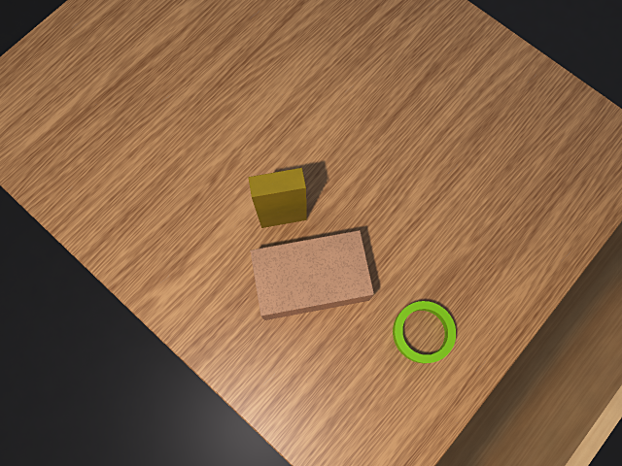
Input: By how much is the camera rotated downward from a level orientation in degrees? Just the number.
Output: 75
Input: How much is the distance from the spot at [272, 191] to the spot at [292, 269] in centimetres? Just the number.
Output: 14.2
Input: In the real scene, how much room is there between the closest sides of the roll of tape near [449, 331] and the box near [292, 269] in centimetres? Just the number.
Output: 5.4
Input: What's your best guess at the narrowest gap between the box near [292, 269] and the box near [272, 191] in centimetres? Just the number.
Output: 5.4
